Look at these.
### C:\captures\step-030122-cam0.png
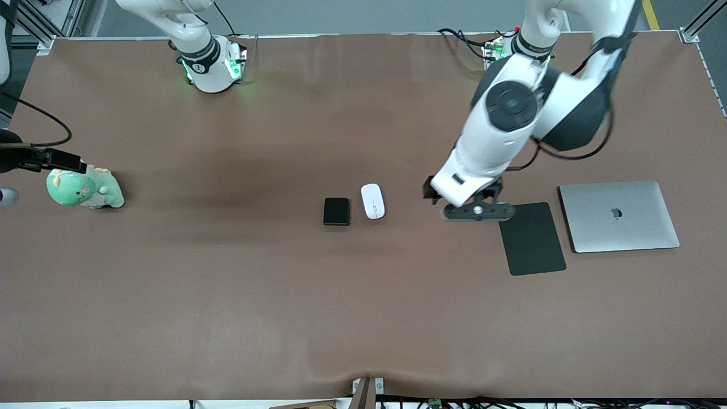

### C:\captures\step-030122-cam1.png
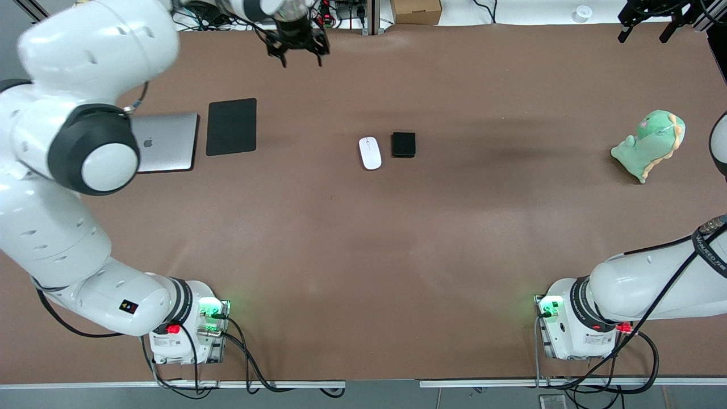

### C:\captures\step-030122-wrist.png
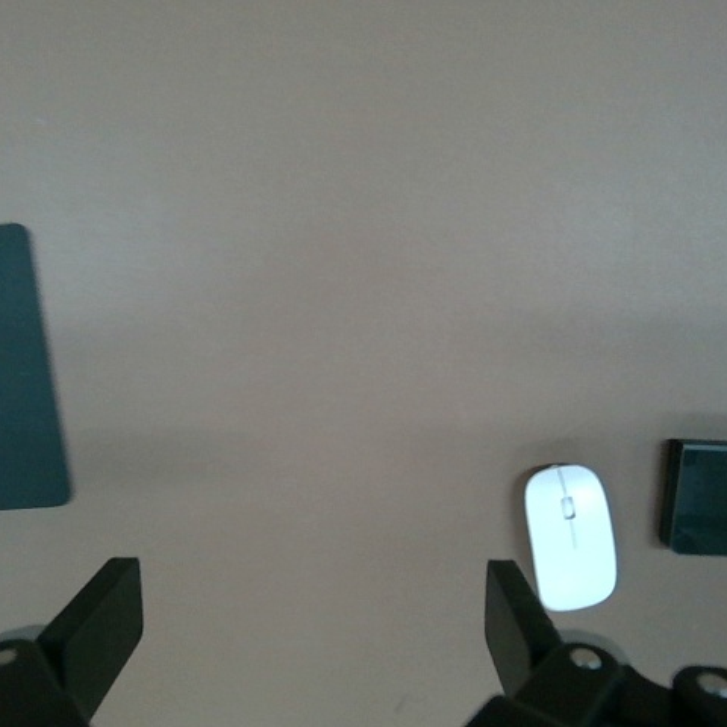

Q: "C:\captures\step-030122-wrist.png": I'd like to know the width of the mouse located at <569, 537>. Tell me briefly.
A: The breadth of the mouse located at <569, 537> is about 5.9 centimeters.
